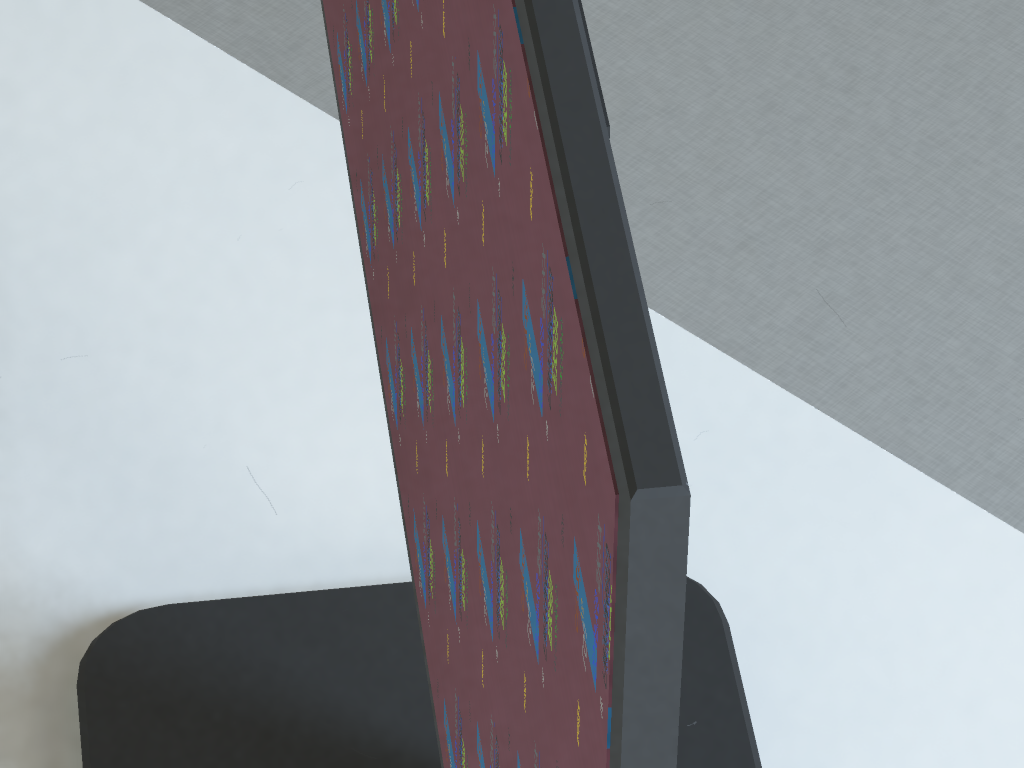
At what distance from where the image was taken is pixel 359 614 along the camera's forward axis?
1071 mm

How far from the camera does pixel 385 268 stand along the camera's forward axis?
948 millimetres

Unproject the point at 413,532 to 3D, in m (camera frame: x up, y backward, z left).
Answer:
(-0.034, -0.933, 0.022)

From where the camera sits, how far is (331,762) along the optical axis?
103.5 cm

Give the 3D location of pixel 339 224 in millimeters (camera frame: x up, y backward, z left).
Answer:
(46, -1195, 50)

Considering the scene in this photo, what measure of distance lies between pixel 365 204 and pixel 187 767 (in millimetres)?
152

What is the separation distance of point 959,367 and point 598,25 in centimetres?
38.0

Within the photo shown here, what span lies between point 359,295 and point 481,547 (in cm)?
41.6

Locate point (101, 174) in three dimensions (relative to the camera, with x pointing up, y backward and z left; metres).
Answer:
(0.062, -1.210, 0.121)

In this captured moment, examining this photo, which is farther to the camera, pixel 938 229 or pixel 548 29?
pixel 938 229

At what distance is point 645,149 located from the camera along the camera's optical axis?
2.573 m

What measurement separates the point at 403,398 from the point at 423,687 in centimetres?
14.6

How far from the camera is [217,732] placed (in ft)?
3.418

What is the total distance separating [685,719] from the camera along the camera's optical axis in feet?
3.431

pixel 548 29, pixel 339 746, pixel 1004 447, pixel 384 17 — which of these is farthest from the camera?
pixel 1004 447

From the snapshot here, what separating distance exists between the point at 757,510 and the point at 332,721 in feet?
0.463

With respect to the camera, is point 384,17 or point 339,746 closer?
point 384,17

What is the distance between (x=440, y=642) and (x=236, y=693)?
180mm

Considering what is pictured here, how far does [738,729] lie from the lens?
104.4cm

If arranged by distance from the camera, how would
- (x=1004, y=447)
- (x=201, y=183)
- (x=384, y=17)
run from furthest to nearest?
(x=1004, y=447) > (x=201, y=183) > (x=384, y=17)

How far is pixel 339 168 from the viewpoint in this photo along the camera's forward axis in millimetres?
1212

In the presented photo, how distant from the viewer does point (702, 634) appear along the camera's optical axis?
106.7cm
